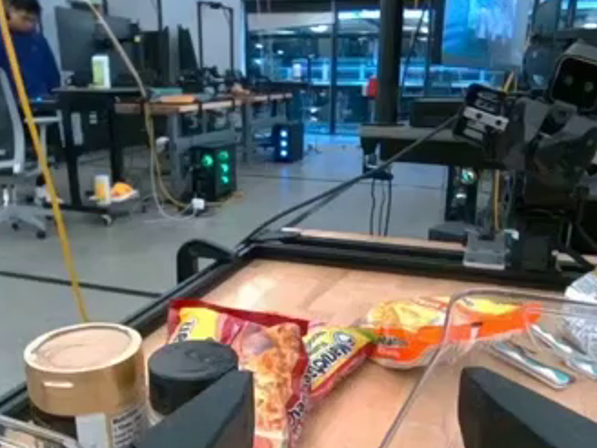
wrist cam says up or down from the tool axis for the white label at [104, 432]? I'd say down.
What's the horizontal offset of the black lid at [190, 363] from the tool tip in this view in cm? Close to 6.1 cm left.
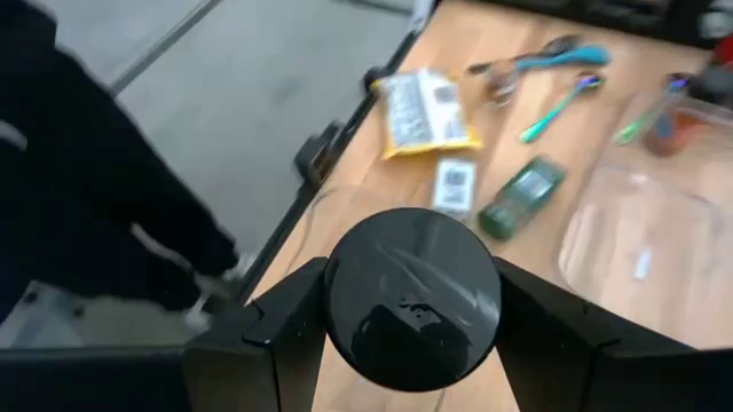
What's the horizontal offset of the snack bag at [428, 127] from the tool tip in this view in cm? Close to 6.6 cm right.
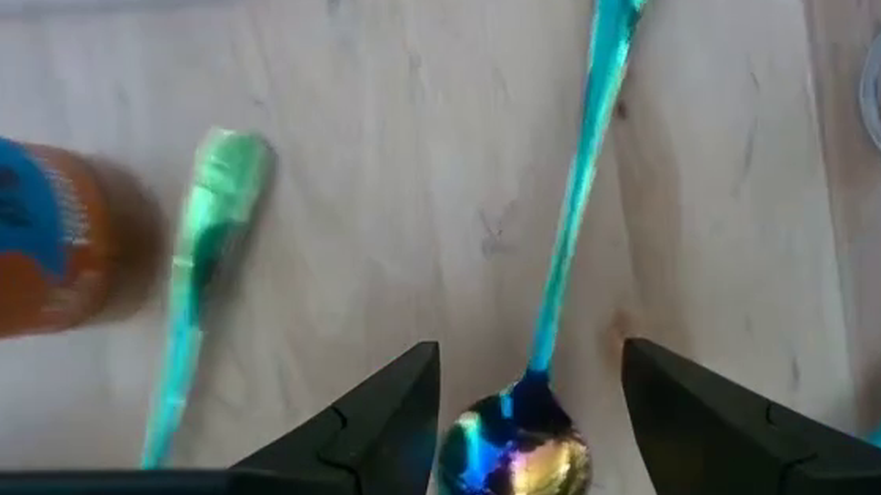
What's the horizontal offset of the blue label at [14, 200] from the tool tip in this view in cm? Close to 10.5 cm left.
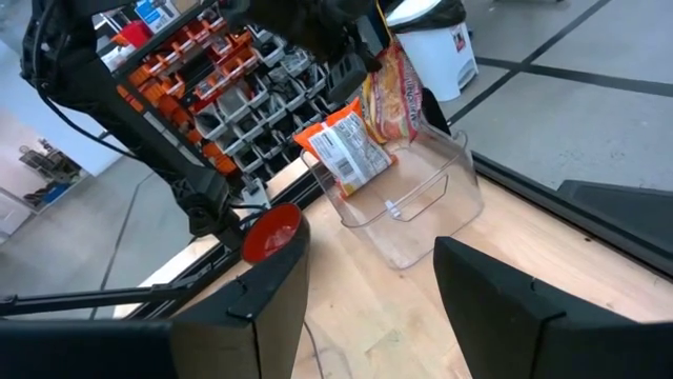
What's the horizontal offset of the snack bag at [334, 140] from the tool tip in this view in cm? Close to 1.6 cm left.
